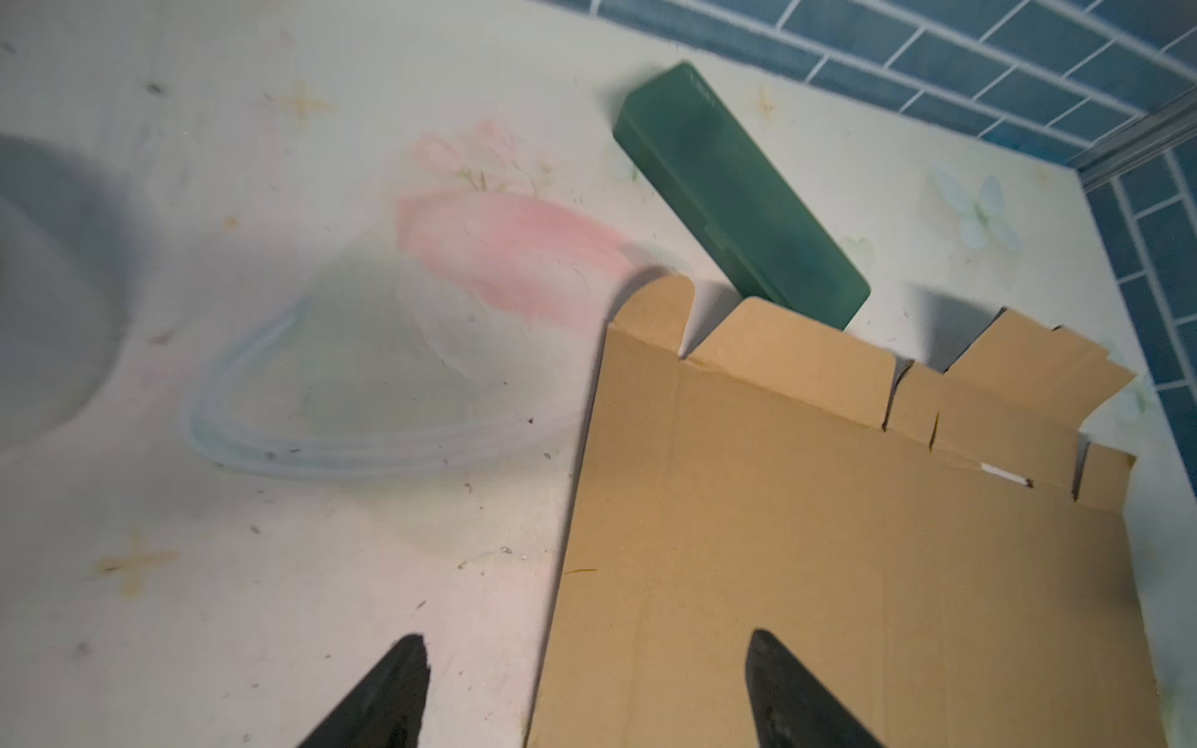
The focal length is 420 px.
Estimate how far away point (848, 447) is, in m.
0.290
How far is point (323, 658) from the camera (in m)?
0.175
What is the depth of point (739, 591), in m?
0.239
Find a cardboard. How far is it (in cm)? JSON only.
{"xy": [941, 583], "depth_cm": 28.8}
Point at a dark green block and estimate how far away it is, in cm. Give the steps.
Location: (679, 133)
Edge pixels: (640, 86), (835, 327)
Span in pixels = sqrt((835 - 640)^2 + (327 - 86)^2) = 310 px
Physical span: about 19.4 cm
Distance from the camera = focal length * physical span / span in pixels = 420 * 19.4 / 310 = 26.3 cm
